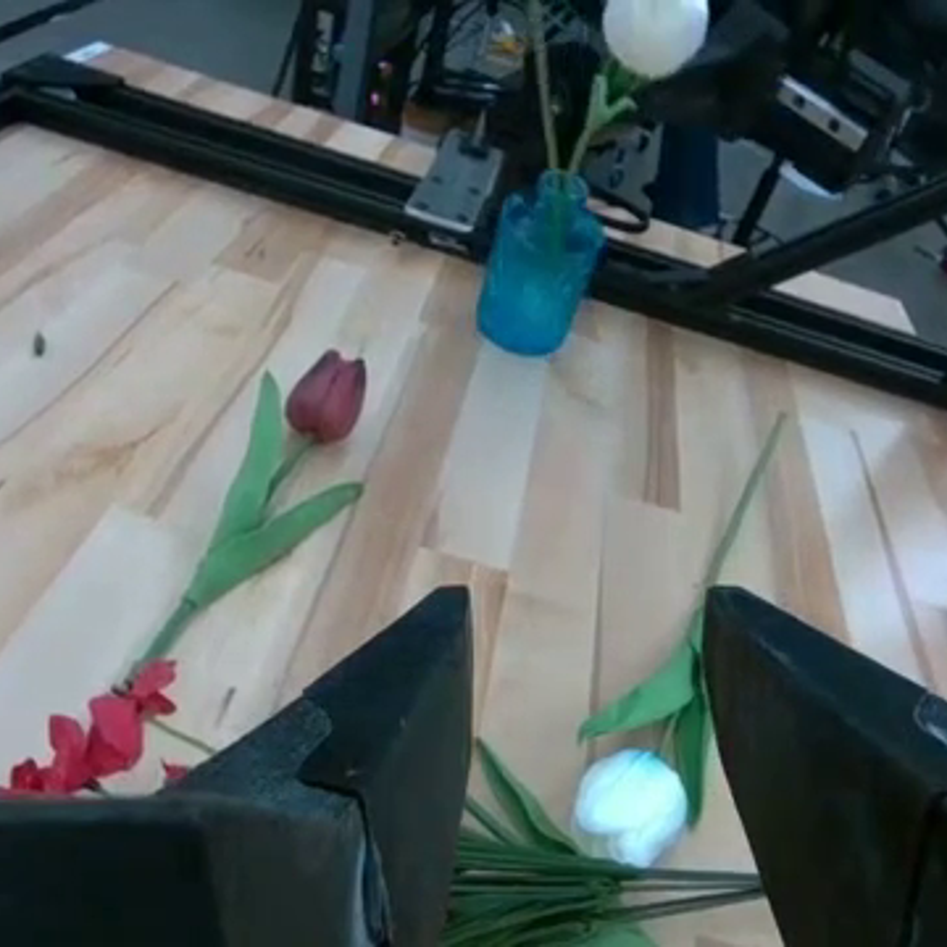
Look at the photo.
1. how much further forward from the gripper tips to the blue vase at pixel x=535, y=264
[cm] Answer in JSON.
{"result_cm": 43.3}
